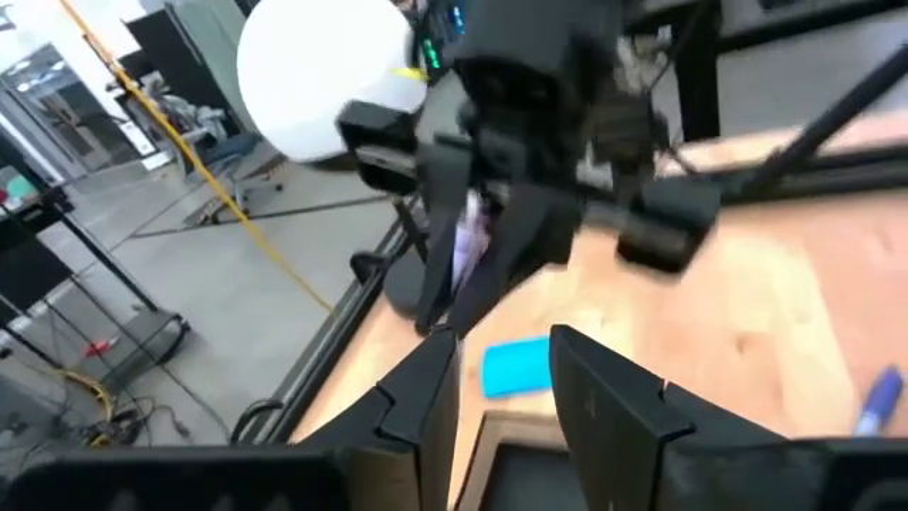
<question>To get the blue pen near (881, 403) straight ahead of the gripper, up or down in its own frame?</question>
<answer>down</answer>
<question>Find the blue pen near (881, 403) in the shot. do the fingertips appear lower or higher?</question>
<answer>higher</answer>
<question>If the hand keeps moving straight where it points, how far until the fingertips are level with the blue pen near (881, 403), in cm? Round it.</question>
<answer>18</answer>
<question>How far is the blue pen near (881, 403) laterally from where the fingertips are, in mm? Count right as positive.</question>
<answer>302</answer>
